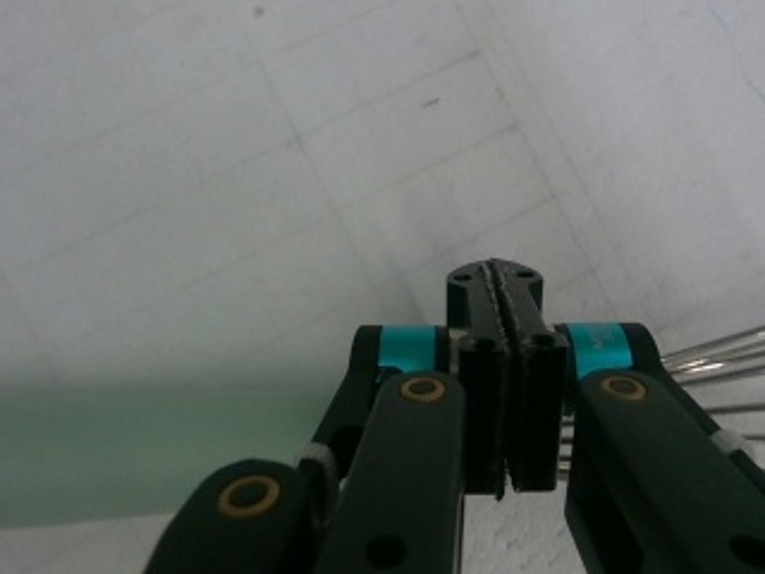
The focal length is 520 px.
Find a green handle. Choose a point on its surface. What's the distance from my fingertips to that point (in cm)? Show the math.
Where the fingertips would meet: at (475, 316), depth ≈ 11.2 cm
Green handle: at (108, 455), depth ≈ 11.1 cm
Ahead = object depth - fingertip depth = 11.1 - 11.2 = -0.1 cm
Right of the fingertips ≈ -7.9 cm
Down from the fingertips ≈ 3.0 cm
Total distance = √(ahead² + right² + down²) = √((-0.1)² + (-7.9)² + 3.0²) = 8.5 cm
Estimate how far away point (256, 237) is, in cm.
11.5
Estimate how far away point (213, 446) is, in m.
0.114
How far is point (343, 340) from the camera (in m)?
0.117
